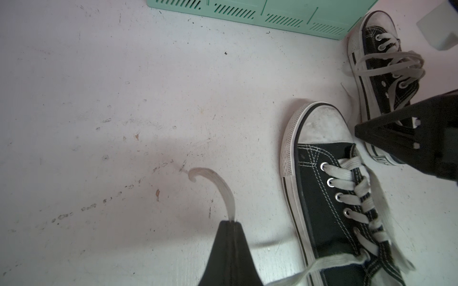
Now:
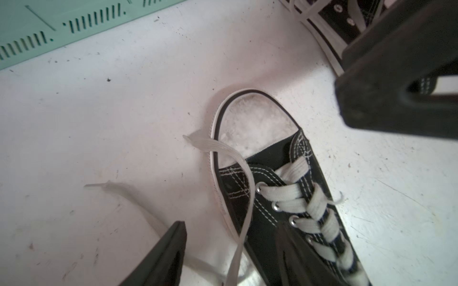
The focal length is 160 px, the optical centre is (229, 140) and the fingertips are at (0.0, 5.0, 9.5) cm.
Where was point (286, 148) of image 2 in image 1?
[347, 149]
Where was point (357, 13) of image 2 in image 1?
[392, 94]
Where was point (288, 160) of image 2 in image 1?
[348, 156]
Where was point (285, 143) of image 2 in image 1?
[347, 145]
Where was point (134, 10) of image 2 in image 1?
[258, 20]
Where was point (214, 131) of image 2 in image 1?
[301, 118]
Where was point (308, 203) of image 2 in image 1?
[356, 185]
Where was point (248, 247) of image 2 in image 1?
[303, 204]
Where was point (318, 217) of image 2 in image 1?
[361, 195]
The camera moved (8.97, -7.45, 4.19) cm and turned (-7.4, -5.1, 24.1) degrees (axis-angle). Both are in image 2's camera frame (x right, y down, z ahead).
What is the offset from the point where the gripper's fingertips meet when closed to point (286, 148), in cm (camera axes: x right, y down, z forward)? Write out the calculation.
Match in image 1: (347, 149)
Lens distortion: small
Corrected for the turn = (347, 149) rotated by (7.4, 5.1, -24.1) degrees = (361, 72)
Disparity in y = 72 - 148 = -76 px
Pixels from centre = 72 - 140 = -68 px
Depth = (focal length * move down - pixels from centre * move ahead) / disparity = (160 * (-7.45) - (-68) * 4.19) / (-76) = (-1192 - (-284.92)) / (-76) = -907.08 / (-76) = 11.9 cm
Right of the camera = (x - centre x) * depth / focal length = (286 - 229) * 11.9 / 160 = 4.2 cm
Down from the camera = (y - centre y) * depth / focal length = (148 - 140) * 11.9 / 160 = 0.6 cm
From the fingertips = (right, down, depth) - fingertips = (4.2, 0.6, 11.9) - (0.0, 5.0, 9.5) = (4.2, -4.4, 2.4) cm
Between the fingers? no
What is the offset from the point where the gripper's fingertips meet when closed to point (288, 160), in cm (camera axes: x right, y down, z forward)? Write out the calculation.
Match in image 1: (348, 156)
Lens distortion: small
Corrected for the turn = (348, 156) rotated by (7.4, 5.1, -24.1) degrees = (365, 79)
Disparity in y = 79 - 160 = -81 px
Pixels from centre = 79 - 140 = -61 px
Depth = (focal length * move down - pixels from centre * move ahead) / disparity = (160 * (-7.45) - (-61) * 4.19) / (-81) = (-1192 - (-255.59)) / (-81) = -936.41 / (-81) = 11.6 cm
Right of the camera = (x - centre x) * depth / focal length = (288 - 229) * 11.6 / 160 = 4.3 cm
Down from the camera = (y - centre y) * depth / focal length = (160 - 140) * 11.6 / 160 = 1.4 cm
From the fingertips = (right, down, depth) - fingertips = (4.3, 1.4, 11.6) - (0.0, 5.0, 9.5) = (4.3, -3.6, 2.1) cm
Between the fingers? no
